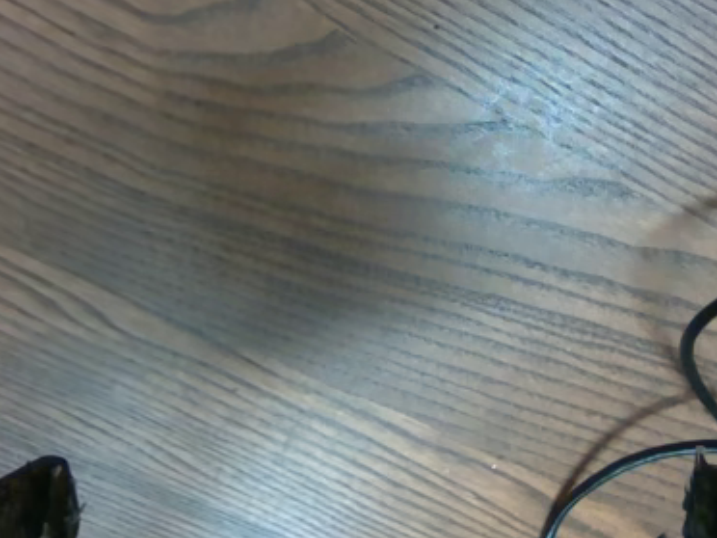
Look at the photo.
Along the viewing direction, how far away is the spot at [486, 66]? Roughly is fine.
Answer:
213 millimeters.
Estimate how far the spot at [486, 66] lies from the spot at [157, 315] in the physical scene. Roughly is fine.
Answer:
151 millimeters.
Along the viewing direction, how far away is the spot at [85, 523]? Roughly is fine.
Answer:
268 millimeters.
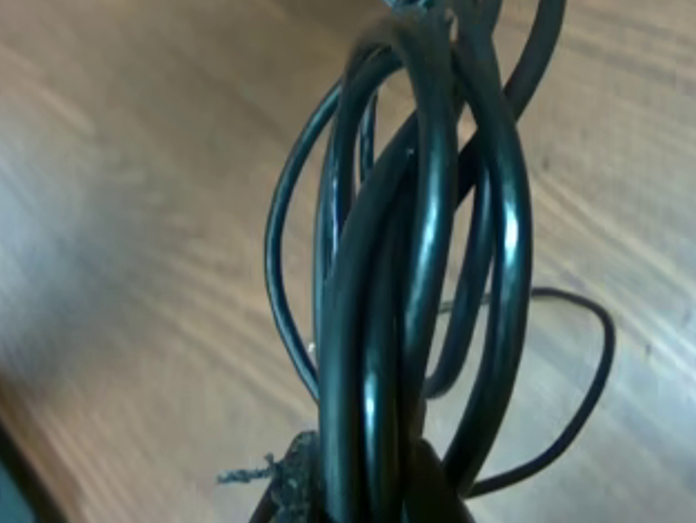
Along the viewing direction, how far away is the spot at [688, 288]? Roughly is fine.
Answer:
366 millimeters.
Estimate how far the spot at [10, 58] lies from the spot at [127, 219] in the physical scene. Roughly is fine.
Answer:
228 millimeters.
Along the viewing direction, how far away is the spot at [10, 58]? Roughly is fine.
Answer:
643 millimeters.
